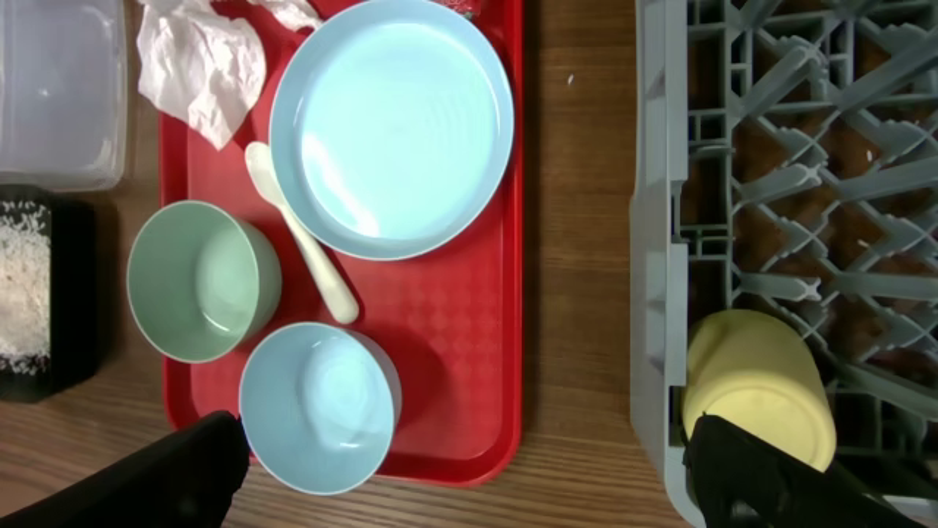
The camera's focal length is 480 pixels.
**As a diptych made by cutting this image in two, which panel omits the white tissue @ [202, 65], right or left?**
right

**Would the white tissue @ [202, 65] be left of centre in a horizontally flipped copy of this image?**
no

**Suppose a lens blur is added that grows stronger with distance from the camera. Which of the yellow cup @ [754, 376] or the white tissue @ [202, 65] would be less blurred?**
the yellow cup

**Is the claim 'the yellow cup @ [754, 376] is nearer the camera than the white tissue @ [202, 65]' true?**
yes

